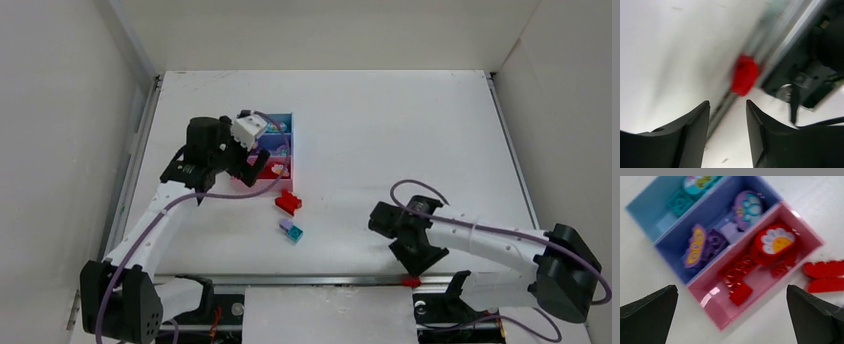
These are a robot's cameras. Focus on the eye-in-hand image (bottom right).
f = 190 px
Give the horizontal offset in the image from the fingertips to the containers at <708, 299>.
(A) right by 3.7 cm
(B) left by 3.7 cm
-> (B)
find the forward offset of the containers at <708, 299> from the fingertips along the approach axis
(A) 2.4 cm
(B) 5.8 cm
(C) 3.7 cm
(D) 1.5 cm
-> (B)
